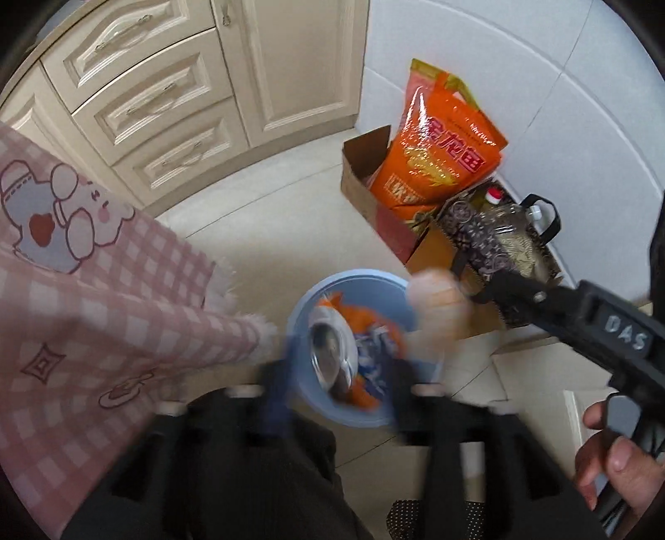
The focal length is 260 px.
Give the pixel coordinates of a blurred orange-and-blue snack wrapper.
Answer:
(366, 353)

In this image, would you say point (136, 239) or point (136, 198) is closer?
point (136, 239)

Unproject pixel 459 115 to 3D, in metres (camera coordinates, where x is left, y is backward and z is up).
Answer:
(-0.265, -0.418, 0.347)

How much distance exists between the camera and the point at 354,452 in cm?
53.5

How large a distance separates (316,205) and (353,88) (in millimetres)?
436

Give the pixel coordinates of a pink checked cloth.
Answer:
(83, 290)

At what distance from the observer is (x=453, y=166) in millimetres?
480

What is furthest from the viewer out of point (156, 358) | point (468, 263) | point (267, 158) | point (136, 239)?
point (267, 158)

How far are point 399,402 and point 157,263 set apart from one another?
211 millimetres

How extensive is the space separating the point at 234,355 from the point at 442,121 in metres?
0.575

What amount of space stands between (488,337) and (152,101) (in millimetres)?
1102

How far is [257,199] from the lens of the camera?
2.506 feet

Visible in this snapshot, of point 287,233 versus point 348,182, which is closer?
point 348,182

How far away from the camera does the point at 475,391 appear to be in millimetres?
585

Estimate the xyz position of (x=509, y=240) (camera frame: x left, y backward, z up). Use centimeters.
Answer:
(-34.8, -42.0, 7.5)

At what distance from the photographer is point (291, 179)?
2.597 ft

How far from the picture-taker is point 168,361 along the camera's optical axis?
0.116m

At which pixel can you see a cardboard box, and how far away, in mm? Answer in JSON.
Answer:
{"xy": [366, 165], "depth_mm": 693}

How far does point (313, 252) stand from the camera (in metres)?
0.711

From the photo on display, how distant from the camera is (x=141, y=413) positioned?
0.417ft
